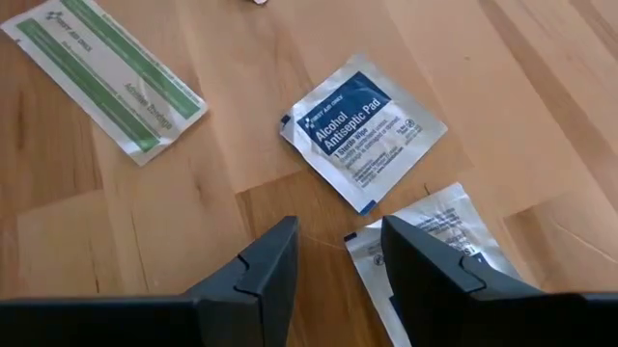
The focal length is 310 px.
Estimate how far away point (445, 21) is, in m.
0.15
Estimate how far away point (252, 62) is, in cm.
13.4
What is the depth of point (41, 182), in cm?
11.4
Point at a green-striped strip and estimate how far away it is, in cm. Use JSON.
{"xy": [31, 28], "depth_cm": 13.2}
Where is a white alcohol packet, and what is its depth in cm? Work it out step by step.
Pixel: (359, 128)
Edges: (316, 86), (405, 171)
Apparent span = √((405 − 316)² + (171 − 86)²) = 123 px
Real span ≈ 5.1 cm
Depth = focal length × real span ÷ apparent span = 310 × 5.1 ÷ 123 = 12.9 cm
